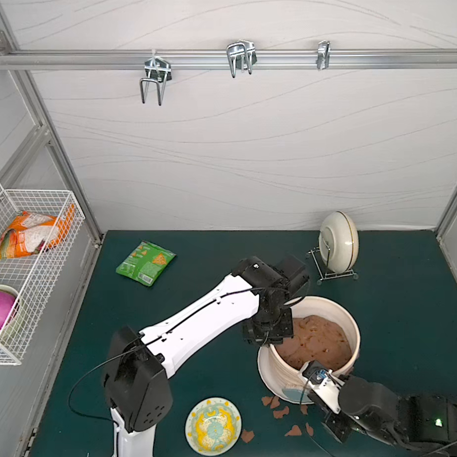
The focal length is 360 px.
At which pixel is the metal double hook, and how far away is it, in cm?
(156, 69), 79.7 cm
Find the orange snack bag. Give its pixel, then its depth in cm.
(30, 234), 72.6 cm
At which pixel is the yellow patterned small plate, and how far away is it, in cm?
(213, 423), 83.2 cm
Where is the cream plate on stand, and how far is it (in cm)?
(338, 239), 99.0 cm
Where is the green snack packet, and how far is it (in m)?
(145, 264), 1.114 m
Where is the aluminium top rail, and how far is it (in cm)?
(136, 61), 79.6 cm
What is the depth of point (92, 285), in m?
1.101
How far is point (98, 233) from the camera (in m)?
1.246
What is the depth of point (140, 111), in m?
0.944
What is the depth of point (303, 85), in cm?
88.4
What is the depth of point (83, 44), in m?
0.806
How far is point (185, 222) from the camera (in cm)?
123.6
